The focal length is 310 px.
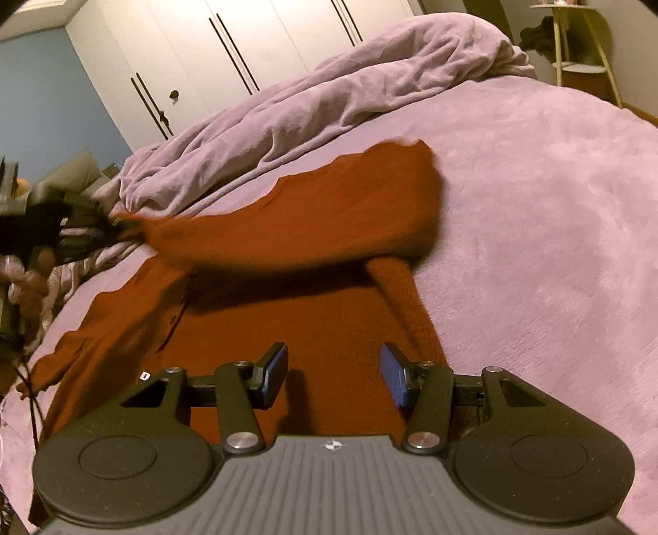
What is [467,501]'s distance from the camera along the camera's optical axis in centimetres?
3.8

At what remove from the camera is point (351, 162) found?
340 millimetres

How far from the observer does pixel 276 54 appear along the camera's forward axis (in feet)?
5.729

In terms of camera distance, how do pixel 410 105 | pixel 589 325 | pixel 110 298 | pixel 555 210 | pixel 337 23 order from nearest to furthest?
1. pixel 589 325
2. pixel 555 210
3. pixel 110 298
4. pixel 410 105
5. pixel 337 23

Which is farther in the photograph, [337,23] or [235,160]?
[337,23]

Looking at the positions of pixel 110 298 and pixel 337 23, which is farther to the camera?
pixel 337 23

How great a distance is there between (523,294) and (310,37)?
2.278 metres

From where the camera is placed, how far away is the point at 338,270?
7.90 inches

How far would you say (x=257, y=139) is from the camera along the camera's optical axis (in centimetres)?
56.3

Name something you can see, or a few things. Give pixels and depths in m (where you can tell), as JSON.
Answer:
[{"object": "crumpled lilac duvet", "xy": [329, 107], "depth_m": 0.546}, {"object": "lilac bedspread", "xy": [535, 247], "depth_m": 0.159}, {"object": "small yellow side table", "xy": [584, 50]}, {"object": "rust-red knitted cardigan", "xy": [329, 329], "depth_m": 0.170}]

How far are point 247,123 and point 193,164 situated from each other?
154 mm

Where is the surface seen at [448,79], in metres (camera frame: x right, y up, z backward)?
(0.234, 0.406, -0.503)

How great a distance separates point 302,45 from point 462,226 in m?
2.204

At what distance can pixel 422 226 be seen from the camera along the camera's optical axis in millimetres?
202

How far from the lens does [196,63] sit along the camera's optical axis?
1736mm

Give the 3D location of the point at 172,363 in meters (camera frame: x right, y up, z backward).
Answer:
(-0.127, -0.066, -0.212)

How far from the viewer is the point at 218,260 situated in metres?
0.227

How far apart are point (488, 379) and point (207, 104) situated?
8.399 feet
